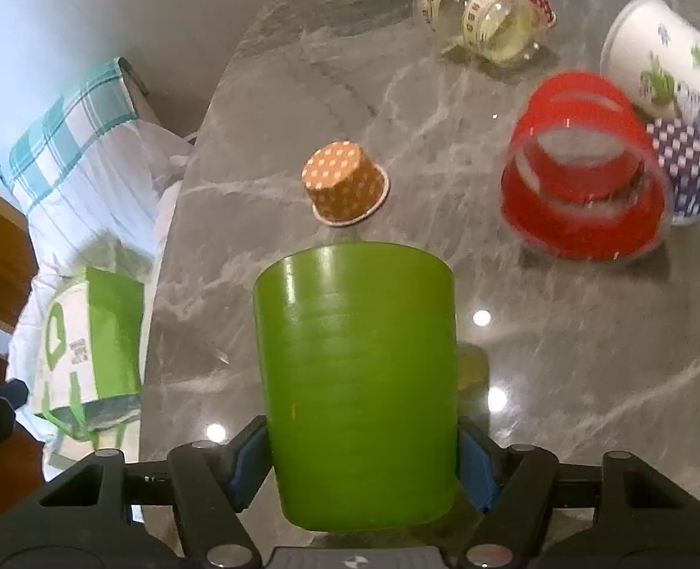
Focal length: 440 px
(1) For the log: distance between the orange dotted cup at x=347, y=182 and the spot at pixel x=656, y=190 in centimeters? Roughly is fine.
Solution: 16 centimetres
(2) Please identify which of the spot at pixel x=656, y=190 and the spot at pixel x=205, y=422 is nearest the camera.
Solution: The spot at pixel x=656, y=190
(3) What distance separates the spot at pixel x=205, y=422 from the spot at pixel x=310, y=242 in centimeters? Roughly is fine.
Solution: 12 centimetres
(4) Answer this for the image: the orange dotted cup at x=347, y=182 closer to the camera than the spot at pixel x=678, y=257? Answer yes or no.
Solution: No
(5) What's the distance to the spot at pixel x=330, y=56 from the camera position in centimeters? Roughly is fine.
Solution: 38 centimetres
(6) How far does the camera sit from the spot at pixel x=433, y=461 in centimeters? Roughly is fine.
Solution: 11 centimetres
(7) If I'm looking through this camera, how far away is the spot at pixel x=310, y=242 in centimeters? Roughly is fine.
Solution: 26 centimetres
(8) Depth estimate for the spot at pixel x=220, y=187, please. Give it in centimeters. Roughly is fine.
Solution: 34 centimetres
